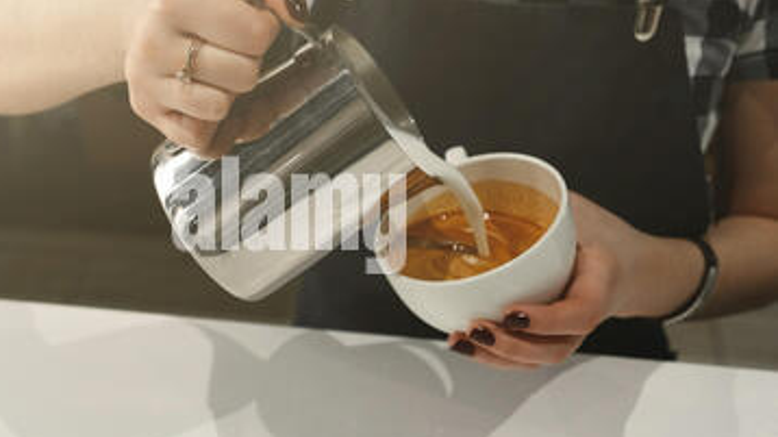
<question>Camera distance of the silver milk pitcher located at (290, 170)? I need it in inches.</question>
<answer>Roughly 22.9 in.</answer>
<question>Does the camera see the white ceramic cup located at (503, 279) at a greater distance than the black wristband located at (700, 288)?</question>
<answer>No.</answer>
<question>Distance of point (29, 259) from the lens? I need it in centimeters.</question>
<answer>Roughly 96.1 cm.</answer>
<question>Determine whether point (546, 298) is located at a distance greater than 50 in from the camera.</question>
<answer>No.</answer>
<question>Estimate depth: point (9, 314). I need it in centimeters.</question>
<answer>Roughly 74.1 cm.</answer>
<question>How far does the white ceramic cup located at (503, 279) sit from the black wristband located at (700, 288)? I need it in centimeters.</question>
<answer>Roughly 19.8 cm.</answer>
